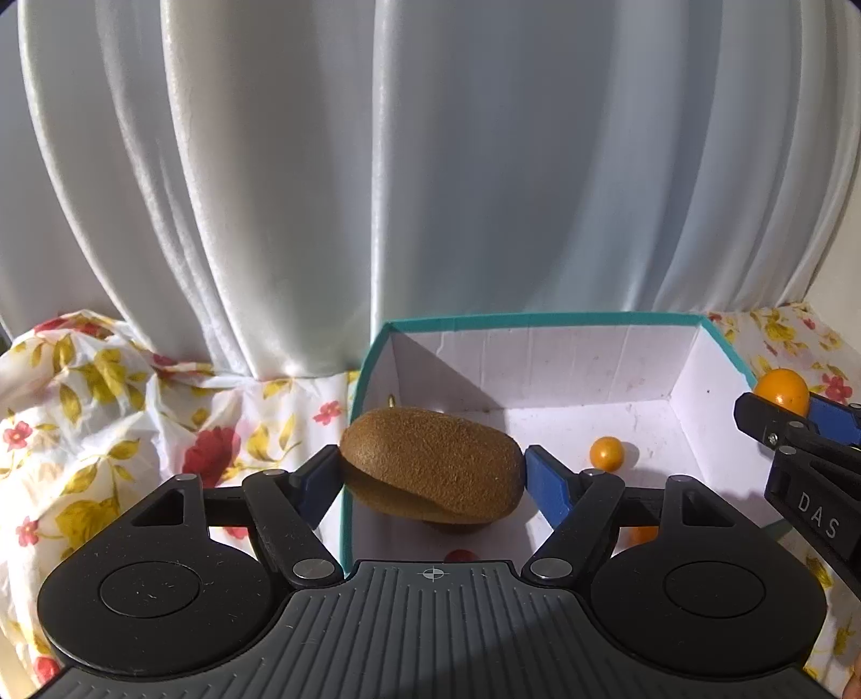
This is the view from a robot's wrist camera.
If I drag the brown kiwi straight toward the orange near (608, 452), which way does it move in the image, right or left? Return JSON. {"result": "right"}
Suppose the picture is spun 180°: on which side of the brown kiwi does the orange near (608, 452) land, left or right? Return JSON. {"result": "left"}
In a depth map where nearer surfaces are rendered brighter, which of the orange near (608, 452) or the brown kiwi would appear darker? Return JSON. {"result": "the orange"}
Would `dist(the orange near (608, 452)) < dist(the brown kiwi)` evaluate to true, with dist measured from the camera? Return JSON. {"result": "no"}
